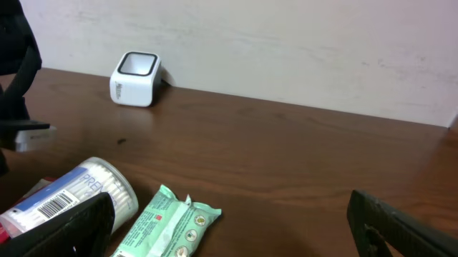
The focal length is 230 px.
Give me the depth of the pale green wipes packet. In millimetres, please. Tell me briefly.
From the viewpoint of this photo, the pale green wipes packet is 225 millimetres away.

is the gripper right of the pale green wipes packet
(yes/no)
yes

